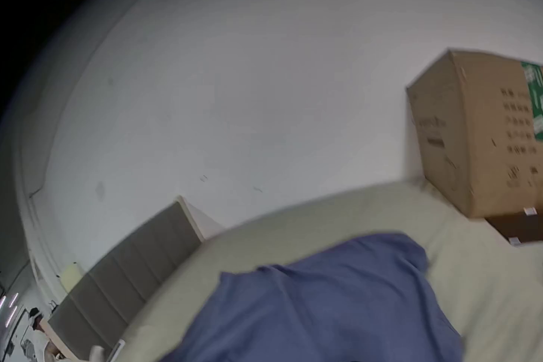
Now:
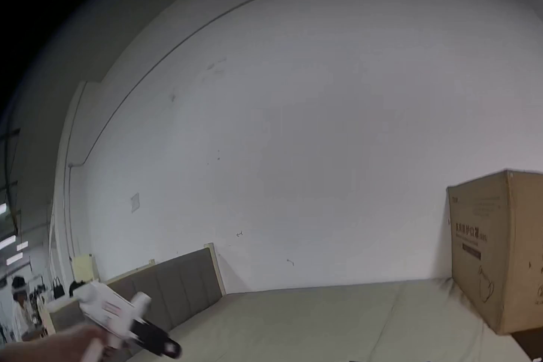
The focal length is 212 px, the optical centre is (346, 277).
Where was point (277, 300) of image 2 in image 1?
[251, 229]
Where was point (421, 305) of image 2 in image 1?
[389, 202]
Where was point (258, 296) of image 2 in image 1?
[234, 231]
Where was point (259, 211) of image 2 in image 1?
[218, 149]
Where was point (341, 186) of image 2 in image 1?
[293, 104]
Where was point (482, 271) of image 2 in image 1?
[447, 159]
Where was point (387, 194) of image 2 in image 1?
[342, 101]
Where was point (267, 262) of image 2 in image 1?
[236, 196]
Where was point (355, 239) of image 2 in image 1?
[317, 151]
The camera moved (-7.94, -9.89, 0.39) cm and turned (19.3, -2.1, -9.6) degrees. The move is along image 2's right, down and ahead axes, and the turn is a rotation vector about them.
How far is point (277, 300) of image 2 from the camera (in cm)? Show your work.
Match in image 1: (251, 229)
Lens distortion: too large to triangulate
Depth by eye ~ 111.1 cm
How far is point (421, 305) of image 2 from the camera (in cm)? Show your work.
Match in image 1: (389, 202)
Lens distortion: small
Corrected for the turn = (389, 202) rotated by (-19.3, 2.1, 9.6) degrees = (400, 284)
Disparity in x = 400 - 421 = -21 px
Pixels from centre = 400 - 346 = 54 px
Depth = (focal length * move right - pixels from centre * move ahead) / disparity = (212 * (-7.94) - 54 * 0.39) / (-21) = (-1683.28 - 21.06) / (-21) = -1704.34 / (-21) = 81.2 cm
